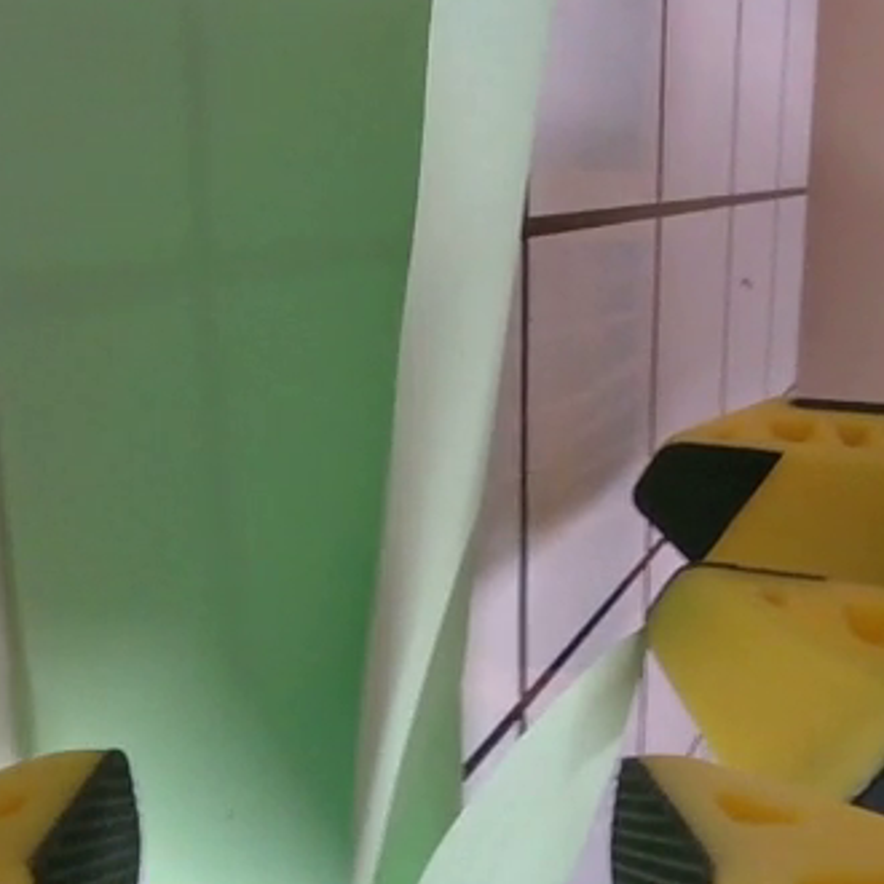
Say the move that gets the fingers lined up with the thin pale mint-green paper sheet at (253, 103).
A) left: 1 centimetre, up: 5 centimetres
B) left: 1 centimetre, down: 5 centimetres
A)
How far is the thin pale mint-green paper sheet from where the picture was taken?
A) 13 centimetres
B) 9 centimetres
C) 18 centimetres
A)
